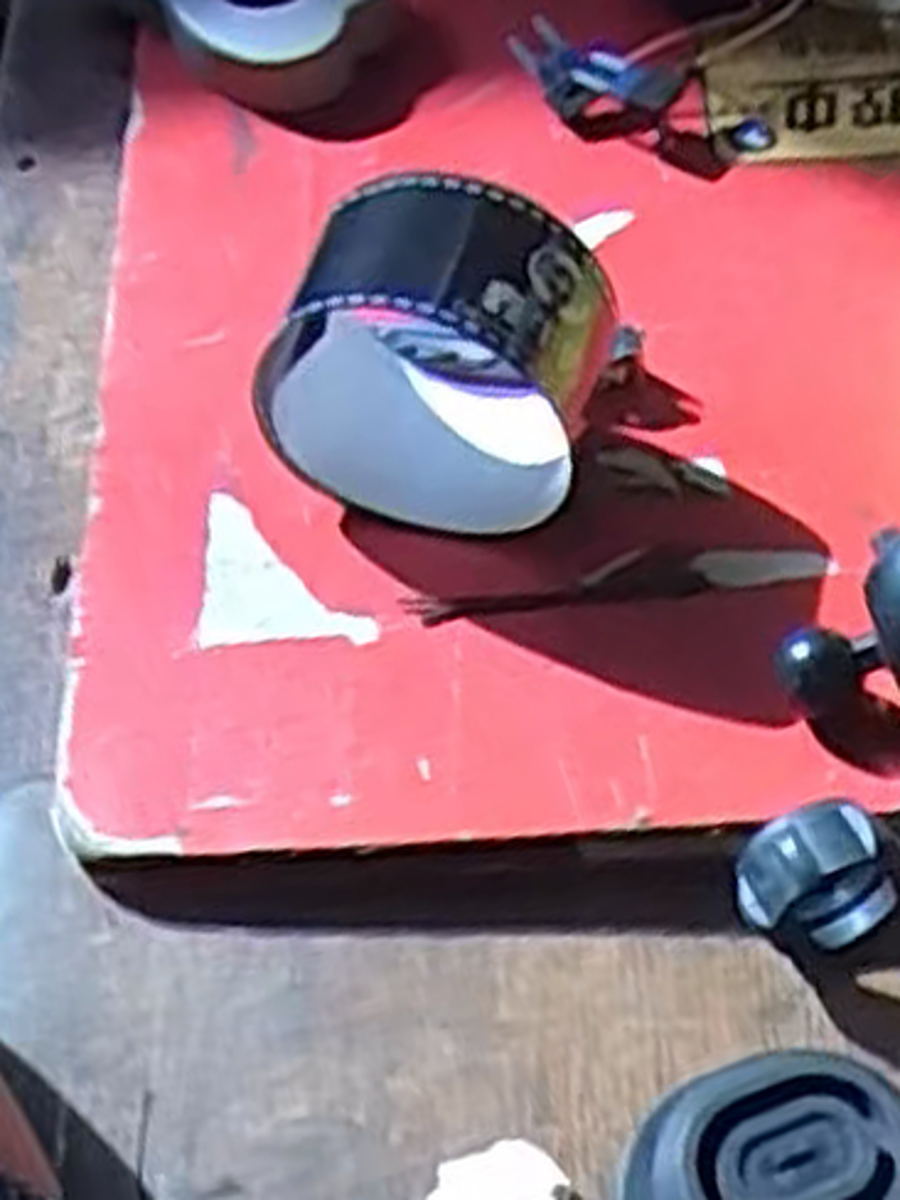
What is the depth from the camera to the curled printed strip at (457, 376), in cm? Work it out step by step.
Edges: (492, 183), (387, 522)
True span parallel to the image plane ≈ 6.9 cm
Span in the image = √((492 - 387)² + (522 - 183)²) = 355 px
Focal length ≈ 1790 px
Depth = focal length · true span / span in the image = 1790 · 6.9 / 355 = 34.8 cm
